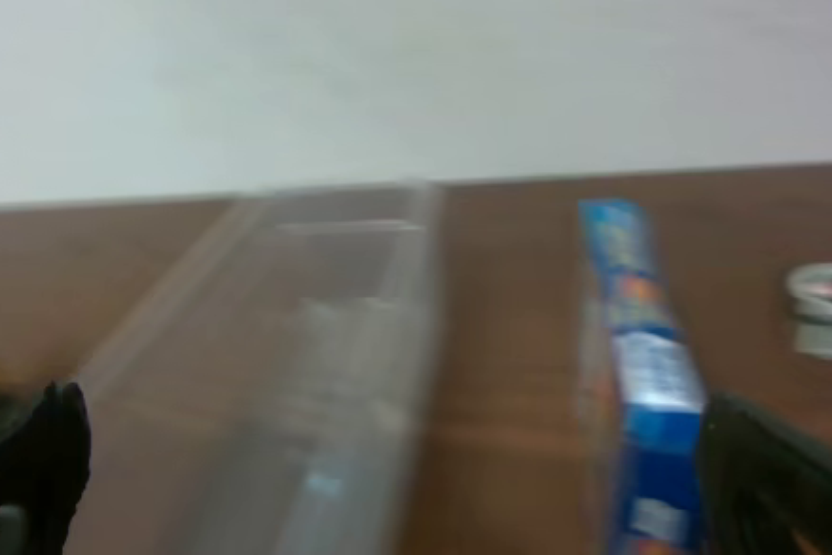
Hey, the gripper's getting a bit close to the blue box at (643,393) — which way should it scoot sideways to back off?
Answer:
Left.
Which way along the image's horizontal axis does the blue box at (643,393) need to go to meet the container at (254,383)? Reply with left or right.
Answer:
Left.
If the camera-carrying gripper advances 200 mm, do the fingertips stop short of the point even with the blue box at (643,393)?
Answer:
No.
